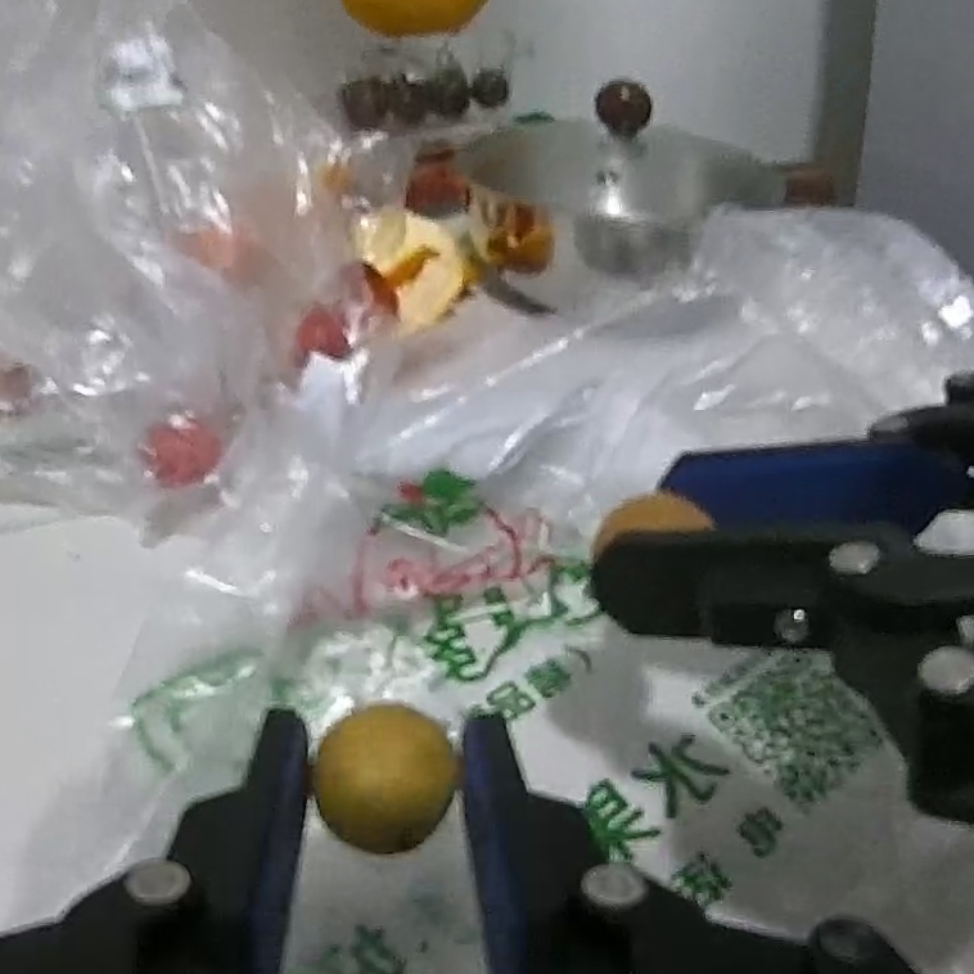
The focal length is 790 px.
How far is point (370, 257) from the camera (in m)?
0.39
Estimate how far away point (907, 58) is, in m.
0.40
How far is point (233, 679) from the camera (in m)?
0.20
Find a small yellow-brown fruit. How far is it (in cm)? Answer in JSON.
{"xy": [386, 769], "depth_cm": 11.5}
